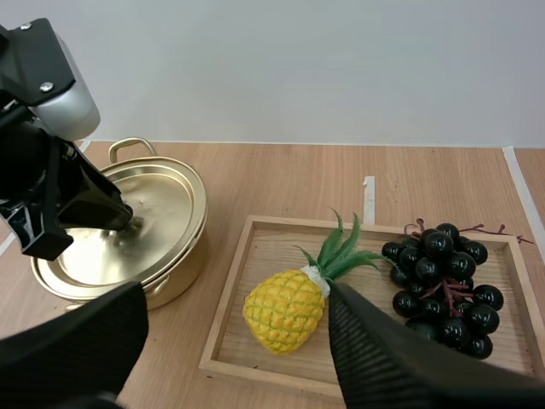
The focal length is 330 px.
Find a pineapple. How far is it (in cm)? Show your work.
Pixel: (283, 311)
Edge pixels: (255, 337), (356, 243)
Size in pixels = √((356 − 255)² + (337 − 243)²) = 138 px
Actual size ≈ 11.1 cm
Distance = focal length × actual size / size in pixels = 330 × 11.1 / 138 = 26.5 cm
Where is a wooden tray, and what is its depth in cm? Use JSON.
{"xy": [233, 355], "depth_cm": 28.4}
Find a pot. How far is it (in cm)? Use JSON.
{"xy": [159, 250], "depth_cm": 28.8}
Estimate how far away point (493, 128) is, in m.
0.39
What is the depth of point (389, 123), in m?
0.41
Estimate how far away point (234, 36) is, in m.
0.36
